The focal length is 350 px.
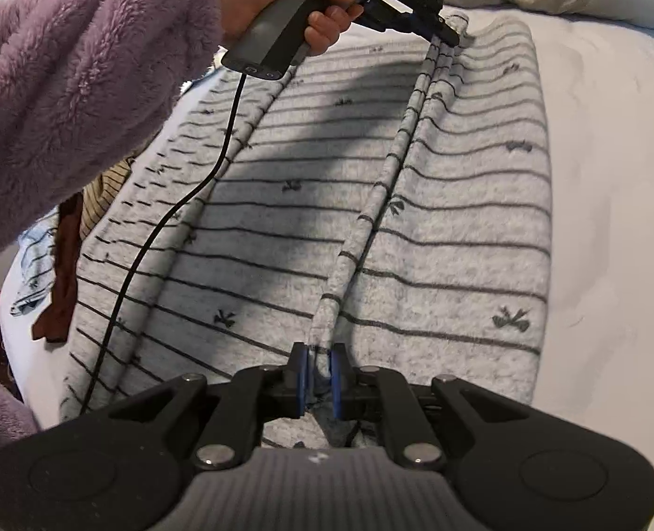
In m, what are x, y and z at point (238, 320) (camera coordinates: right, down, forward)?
(-0.060, 0.037, 0.229)

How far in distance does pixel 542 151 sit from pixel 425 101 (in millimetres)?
112

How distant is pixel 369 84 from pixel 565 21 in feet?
0.990

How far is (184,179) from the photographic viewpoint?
0.357 m

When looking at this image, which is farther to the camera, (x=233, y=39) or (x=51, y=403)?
(x=51, y=403)

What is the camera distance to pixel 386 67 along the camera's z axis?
1.095ft

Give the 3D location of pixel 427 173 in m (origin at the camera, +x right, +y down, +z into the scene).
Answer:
(0.070, -0.064, 0.233)

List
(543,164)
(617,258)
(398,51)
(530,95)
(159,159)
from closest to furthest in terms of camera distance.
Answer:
(617,258)
(543,164)
(530,95)
(398,51)
(159,159)

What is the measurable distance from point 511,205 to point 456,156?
6.4cm

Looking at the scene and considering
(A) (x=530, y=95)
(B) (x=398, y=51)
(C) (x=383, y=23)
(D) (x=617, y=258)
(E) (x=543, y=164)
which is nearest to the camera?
(D) (x=617, y=258)

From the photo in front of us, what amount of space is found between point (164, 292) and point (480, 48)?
1.275ft

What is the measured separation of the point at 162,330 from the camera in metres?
0.251

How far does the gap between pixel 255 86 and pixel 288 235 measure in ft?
0.894

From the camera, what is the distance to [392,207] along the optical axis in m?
0.216

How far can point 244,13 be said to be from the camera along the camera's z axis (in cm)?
19.7

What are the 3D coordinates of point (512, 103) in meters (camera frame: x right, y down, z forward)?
(0.145, -0.126, 0.225)

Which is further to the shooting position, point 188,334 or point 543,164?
point 188,334

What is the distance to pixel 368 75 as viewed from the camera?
1.100ft

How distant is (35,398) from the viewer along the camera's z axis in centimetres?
29.9

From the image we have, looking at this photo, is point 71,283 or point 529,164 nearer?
point 529,164

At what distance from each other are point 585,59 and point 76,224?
2.233ft

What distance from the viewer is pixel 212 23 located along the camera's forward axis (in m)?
0.159

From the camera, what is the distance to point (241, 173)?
12.49 inches
